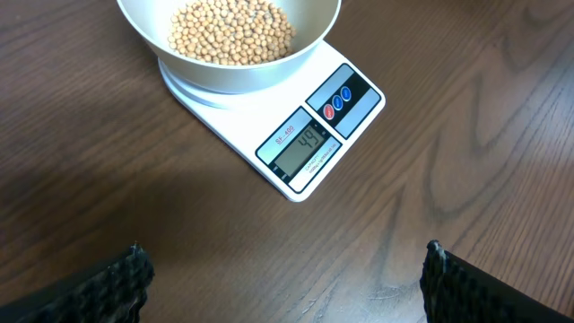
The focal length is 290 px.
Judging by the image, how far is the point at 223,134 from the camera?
26.1 cm

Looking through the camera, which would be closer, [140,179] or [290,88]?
[140,179]

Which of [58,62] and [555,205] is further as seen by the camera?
[555,205]

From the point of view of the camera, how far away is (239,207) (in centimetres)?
26.2

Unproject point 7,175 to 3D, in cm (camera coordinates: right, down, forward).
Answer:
(-23.9, 1.2, 24.5)

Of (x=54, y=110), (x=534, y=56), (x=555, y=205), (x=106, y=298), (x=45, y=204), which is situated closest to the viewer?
(x=106, y=298)

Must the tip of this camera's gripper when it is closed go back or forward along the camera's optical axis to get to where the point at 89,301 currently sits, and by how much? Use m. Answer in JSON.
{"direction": "back", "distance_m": 0.025}

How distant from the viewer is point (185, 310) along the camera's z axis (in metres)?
0.229

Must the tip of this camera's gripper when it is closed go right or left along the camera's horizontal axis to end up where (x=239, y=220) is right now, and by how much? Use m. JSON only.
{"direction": "left", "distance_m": 0.043}

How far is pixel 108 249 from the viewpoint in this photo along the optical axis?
23.6cm

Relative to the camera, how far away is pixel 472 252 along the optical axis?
277 millimetres

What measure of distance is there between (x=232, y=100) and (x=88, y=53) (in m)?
0.171

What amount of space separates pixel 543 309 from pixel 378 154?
0.243 m

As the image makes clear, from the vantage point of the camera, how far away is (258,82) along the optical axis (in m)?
0.220

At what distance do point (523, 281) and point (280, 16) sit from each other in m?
0.346

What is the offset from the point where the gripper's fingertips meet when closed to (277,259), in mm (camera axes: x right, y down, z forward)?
(-9, 51, 156)

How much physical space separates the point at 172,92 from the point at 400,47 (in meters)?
0.268

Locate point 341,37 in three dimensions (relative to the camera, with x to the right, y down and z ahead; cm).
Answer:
(6.1, -14.7, 34.4)

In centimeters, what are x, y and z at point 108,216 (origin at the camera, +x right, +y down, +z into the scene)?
(-15.3, 4.7, 24.4)

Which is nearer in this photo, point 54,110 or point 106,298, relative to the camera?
point 106,298

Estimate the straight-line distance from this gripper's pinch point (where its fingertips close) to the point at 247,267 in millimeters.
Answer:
164

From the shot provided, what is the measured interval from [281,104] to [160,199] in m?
0.139

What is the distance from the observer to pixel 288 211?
0.874ft

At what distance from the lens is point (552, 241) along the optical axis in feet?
0.961

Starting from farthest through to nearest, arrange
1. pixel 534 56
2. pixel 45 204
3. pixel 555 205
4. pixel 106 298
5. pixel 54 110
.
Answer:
pixel 534 56
pixel 555 205
pixel 54 110
pixel 45 204
pixel 106 298

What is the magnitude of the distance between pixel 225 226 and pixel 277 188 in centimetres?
5.7

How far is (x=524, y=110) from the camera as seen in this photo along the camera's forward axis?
34.6 cm
